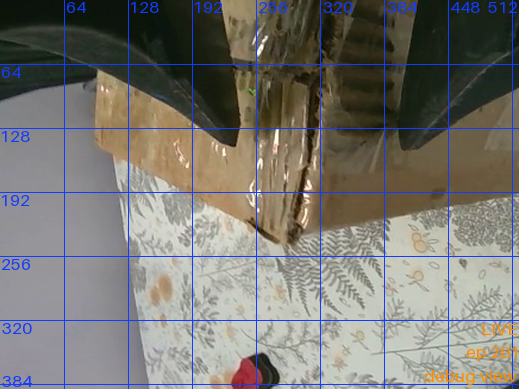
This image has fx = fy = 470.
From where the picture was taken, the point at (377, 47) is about 0.135 metres away.
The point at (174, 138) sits 0.196 metres from the camera.
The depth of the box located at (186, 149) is 0.191 metres.
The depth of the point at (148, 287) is 0.731 metres.
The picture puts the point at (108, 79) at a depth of 0.234 metres.
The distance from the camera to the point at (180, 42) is 0.087 metres.
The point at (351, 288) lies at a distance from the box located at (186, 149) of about 0.269 metres.
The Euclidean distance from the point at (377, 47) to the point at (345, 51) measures 0.014 metres.
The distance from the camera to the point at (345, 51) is 0.127 metres.
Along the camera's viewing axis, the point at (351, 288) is 0.413 metres out.
